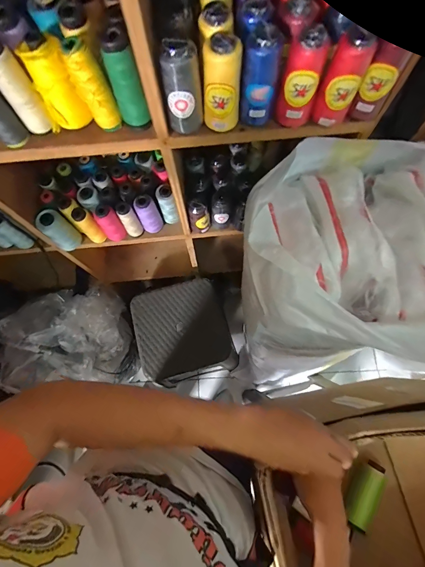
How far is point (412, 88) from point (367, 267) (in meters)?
0.279

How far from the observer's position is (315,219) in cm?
50.8

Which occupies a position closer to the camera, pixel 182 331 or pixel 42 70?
pixel 42 70

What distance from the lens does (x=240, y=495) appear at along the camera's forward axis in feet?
1.406

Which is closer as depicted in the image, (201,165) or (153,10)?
(153,10)

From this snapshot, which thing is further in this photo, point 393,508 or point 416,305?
point 393,508

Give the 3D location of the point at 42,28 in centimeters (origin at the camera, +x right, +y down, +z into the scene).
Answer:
(-21.5, -32.3, 35.6)

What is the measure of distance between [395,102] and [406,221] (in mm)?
190

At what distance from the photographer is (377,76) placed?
0.362m

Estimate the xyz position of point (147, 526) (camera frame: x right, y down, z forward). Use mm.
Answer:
(-54, 203, 236)

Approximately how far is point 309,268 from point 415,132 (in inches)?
12.17

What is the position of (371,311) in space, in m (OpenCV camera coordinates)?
(0.261, 0.046, 0.463)

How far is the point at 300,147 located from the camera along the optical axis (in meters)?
0.497

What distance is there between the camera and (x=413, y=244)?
0.475 metres

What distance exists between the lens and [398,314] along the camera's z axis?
452mm

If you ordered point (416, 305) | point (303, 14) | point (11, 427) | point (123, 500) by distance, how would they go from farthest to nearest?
point (416, 305) > point (303, 14) > point (123, 500) > point (11, 427)

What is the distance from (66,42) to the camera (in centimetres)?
33.1

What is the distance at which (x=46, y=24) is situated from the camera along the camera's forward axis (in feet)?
1.166

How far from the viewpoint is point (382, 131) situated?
0.485 m

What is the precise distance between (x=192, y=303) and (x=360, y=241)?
555mm

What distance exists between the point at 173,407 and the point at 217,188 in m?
0.505

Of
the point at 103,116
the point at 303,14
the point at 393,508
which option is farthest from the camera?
the point at 393,508

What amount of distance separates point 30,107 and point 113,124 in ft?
0.355
